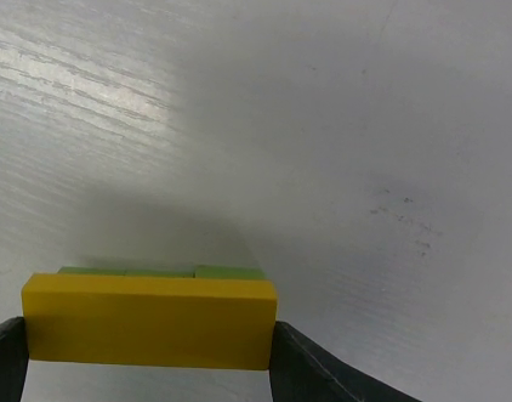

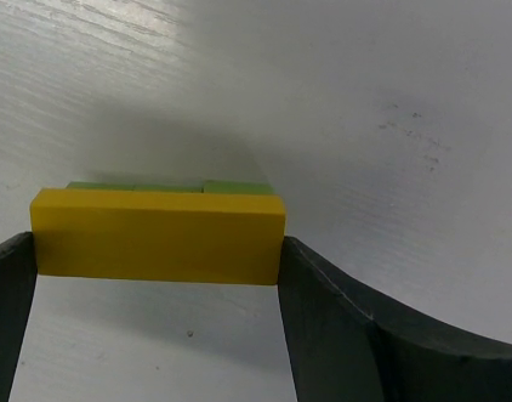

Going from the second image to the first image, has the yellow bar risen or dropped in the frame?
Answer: dropped
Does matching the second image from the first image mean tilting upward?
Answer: no
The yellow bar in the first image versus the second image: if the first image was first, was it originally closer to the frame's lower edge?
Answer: yes
